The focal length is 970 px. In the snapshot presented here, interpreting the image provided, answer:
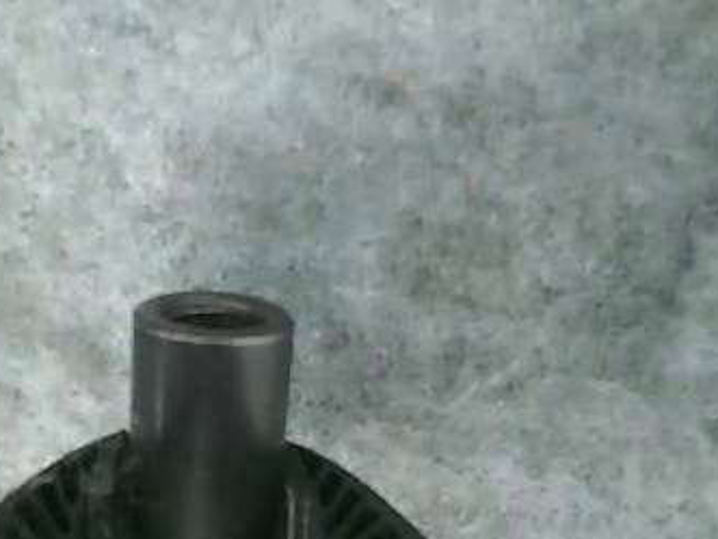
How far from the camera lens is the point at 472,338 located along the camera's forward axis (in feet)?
0.458

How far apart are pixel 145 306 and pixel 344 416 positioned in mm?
39

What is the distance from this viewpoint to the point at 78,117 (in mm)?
131

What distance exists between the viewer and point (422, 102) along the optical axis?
13.3 cm

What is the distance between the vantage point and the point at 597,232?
13.7cm

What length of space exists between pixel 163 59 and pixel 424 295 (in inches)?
1.90

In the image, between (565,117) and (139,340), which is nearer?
(139,340)

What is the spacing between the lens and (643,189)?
0.136 m

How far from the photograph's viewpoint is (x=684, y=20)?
13.2 cm

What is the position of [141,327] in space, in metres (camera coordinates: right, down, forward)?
(-0.025, 0.007, 0.109)

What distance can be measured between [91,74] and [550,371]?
2.98 inches

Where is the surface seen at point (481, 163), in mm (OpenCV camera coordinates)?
(16, -14, 135)

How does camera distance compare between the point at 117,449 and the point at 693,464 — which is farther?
the point at 693,464

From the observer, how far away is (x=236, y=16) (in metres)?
0.130

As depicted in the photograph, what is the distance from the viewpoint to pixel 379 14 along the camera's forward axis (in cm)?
13.1

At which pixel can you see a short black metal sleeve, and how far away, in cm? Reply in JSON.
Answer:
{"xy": [208, 388], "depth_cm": 10.7}

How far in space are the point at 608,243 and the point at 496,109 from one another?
0.079 ft
